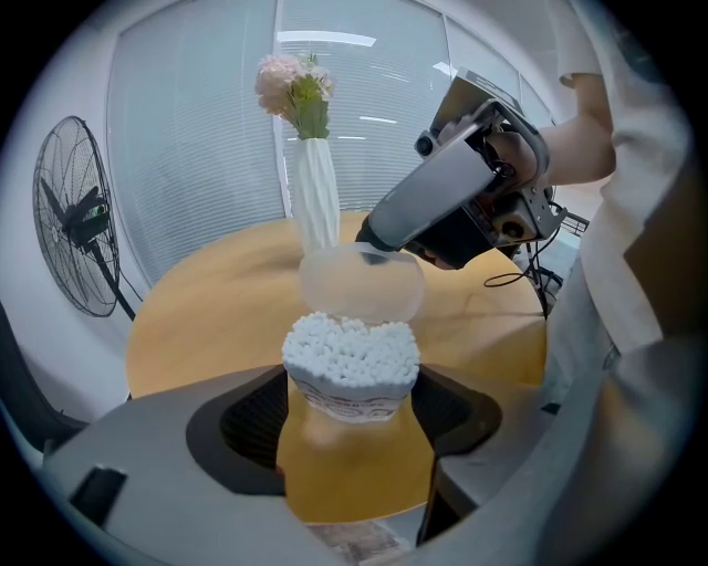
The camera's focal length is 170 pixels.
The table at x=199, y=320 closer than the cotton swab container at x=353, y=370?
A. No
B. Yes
A. No
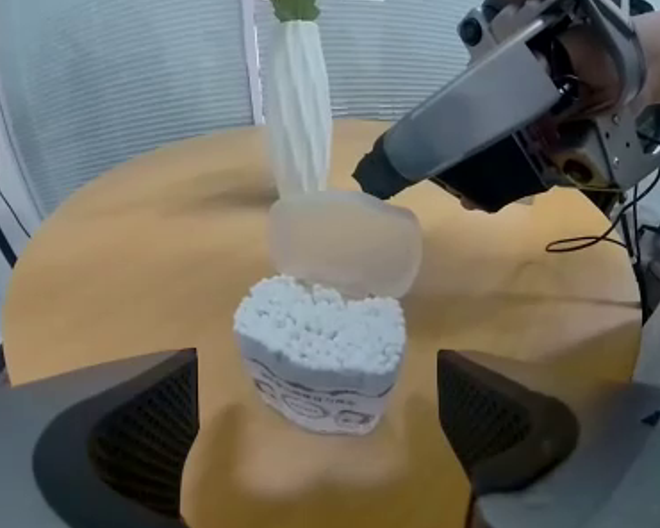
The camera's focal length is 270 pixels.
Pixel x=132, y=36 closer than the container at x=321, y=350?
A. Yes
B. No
B. No
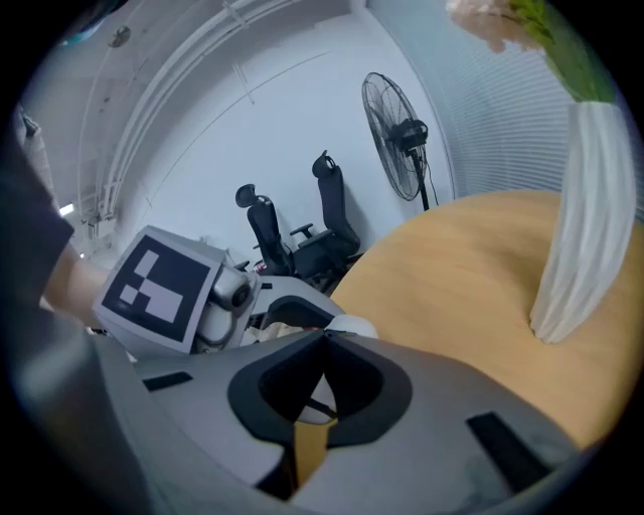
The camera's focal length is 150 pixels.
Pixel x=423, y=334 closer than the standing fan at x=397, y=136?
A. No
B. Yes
B. Yes
